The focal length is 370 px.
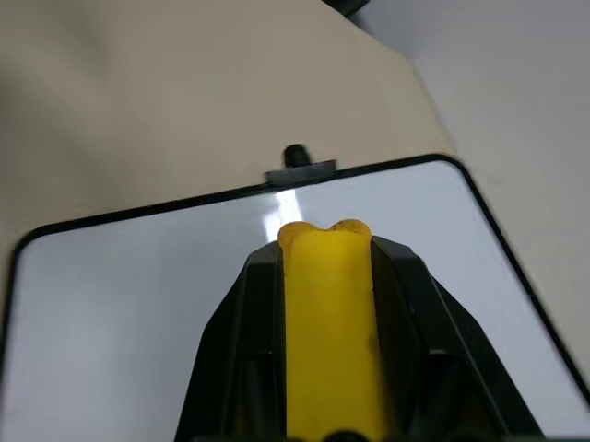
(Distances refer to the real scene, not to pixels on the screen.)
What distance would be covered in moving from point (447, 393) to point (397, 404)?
0.042 feet

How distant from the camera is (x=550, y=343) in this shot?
129 mm

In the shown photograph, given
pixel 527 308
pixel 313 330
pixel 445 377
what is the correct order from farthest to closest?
pixel 527 308, pixel 313 330, pixel 445 377

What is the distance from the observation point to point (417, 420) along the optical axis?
69 mm

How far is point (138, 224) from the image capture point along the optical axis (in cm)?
15.1

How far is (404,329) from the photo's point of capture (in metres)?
0.070

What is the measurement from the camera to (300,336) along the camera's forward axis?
0.085 metres

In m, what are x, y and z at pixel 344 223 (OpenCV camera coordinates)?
(0.016, 0.001, 0.110)

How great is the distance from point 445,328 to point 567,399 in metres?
0.095

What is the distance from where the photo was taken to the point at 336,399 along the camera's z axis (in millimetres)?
79

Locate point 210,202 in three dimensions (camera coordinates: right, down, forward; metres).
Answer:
(-0.034, -0.008, 0.157)

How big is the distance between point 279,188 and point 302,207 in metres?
0.014

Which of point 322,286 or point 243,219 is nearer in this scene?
point 322,286

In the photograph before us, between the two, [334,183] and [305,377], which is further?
[334,183]

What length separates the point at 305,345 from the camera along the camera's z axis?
8.4cm

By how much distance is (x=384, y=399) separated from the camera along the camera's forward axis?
0.258ft

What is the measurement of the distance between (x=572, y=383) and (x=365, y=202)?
0.318 feet

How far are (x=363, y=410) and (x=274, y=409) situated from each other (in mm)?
23

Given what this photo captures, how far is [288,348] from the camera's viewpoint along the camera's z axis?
84mm

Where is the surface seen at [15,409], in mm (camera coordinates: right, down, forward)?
(-91, 62, 119)

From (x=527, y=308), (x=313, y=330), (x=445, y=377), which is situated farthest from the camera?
(x=527, y=308)

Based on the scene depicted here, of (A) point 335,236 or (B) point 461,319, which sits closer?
(B) point 461,319
